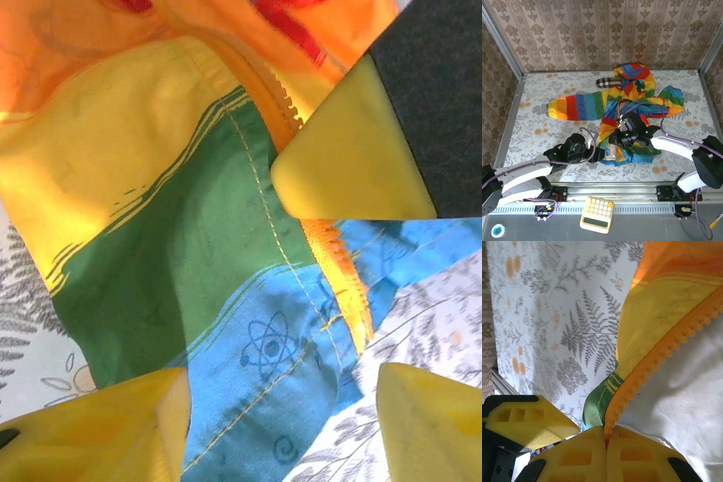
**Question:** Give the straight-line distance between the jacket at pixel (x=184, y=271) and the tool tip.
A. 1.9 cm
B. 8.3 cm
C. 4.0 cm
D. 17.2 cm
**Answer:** C. 4.0 cm

